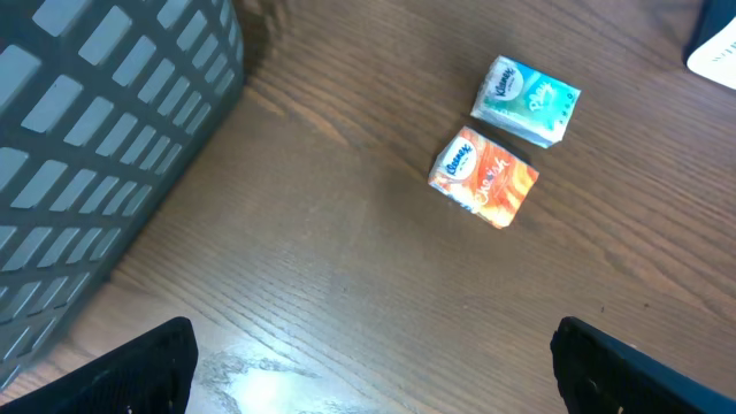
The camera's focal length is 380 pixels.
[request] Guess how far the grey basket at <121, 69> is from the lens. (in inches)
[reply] Estimated at 7.0 inches.
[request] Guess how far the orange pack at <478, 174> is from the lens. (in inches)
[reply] Estimated at 11.8 inches.
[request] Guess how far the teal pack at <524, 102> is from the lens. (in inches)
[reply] Estimated at 12.0 inches.
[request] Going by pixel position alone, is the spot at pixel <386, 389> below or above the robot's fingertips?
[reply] The spot at pixel <386, 389> appears below the robot's fingertips in the shot.
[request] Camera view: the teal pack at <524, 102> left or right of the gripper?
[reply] Right, I think.
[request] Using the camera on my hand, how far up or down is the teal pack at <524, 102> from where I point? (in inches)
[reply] I'd say 0.6 inches up.
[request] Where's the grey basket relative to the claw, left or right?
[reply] Left.
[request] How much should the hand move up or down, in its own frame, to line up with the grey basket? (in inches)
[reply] It's 2.1 inches up.
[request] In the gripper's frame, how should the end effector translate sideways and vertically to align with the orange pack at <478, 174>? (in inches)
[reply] The gripper should go 3.4 inches right and 1.4 inches down.
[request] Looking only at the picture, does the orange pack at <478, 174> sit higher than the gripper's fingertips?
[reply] Yes.
